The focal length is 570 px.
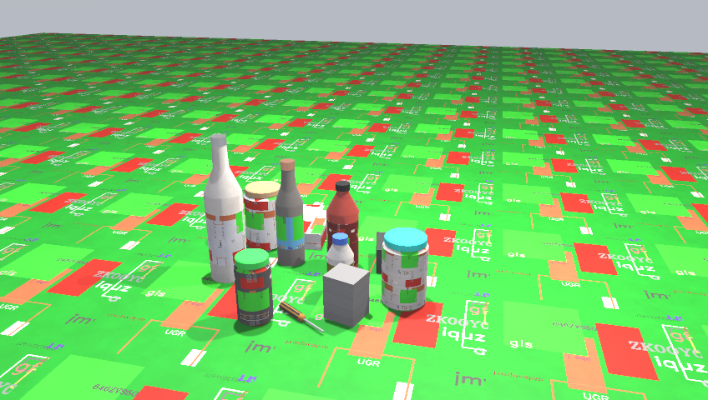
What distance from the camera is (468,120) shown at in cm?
251.9

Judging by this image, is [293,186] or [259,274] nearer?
[259,274]

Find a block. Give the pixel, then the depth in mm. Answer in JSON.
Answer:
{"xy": [346, 294], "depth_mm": 1012}

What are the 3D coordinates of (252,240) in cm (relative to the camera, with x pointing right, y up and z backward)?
(-23.1, -9.2, -130.3)

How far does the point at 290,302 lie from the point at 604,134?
170.9 cm

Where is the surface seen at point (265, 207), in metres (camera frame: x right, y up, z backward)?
(-0.197, -0.016, -1.266)

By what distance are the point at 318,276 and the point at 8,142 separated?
1.59m

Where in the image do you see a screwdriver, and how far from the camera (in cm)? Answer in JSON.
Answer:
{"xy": [295, 313], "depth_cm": 104.8}

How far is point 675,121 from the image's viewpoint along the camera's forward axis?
2523 mm

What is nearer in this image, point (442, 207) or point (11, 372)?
point (11, 372)

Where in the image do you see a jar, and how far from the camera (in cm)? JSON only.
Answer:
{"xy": [253, 287], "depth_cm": 99.4}

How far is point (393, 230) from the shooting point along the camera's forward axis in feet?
3.56

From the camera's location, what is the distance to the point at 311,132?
7.605 feet

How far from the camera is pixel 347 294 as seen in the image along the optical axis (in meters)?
1.01

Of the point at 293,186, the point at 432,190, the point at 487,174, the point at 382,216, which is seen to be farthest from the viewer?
the point at 487,174

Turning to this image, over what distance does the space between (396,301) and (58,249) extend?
2.628 feet

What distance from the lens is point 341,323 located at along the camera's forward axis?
1040mm

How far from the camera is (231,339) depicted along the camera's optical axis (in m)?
0.99

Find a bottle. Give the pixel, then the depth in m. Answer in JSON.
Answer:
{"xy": [289, 217], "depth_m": 1.203}

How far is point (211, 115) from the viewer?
8.486ft

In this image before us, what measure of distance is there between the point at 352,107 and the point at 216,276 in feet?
5.66
